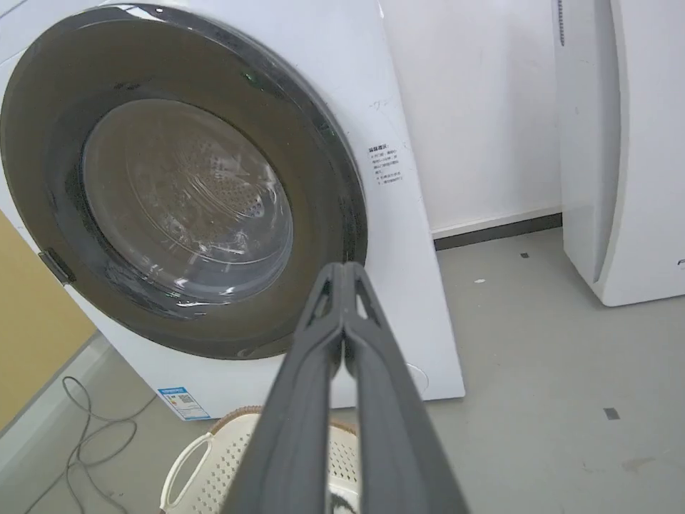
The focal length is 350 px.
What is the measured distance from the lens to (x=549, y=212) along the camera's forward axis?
3.049 feet

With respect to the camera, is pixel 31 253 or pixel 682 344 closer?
pixel 682 344

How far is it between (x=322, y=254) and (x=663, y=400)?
0.579 m

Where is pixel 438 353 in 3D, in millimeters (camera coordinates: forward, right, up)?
(559, 152, -152)

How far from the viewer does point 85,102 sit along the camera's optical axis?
38.6cm

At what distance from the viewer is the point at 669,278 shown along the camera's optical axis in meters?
0.628

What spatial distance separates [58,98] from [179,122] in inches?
5.09

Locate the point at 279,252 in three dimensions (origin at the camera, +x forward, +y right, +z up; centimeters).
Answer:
(51.1, -9.2, 0.7)

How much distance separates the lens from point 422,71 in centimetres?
77.7

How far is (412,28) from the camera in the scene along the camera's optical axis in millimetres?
735

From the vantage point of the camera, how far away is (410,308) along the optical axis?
51.3 centimetres

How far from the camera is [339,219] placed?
0.400 m

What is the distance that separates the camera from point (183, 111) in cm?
40.6

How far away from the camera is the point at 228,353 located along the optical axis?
0.565 metres

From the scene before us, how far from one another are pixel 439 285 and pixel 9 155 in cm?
58.1

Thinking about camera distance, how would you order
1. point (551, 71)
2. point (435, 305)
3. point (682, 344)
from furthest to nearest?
1. point (551, 71)
2. point (682, 344)
3. point (435, 305)

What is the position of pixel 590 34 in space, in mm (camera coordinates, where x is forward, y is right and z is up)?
(474, 345, 309)

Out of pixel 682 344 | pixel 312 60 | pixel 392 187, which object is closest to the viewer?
pixel 312 60

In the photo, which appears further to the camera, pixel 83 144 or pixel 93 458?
pixel 93 458

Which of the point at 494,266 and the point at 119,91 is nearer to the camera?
the point at 119,91

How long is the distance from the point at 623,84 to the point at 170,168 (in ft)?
2.060

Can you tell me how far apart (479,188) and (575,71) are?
0.382 meters

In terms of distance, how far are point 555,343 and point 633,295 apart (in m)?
0.173
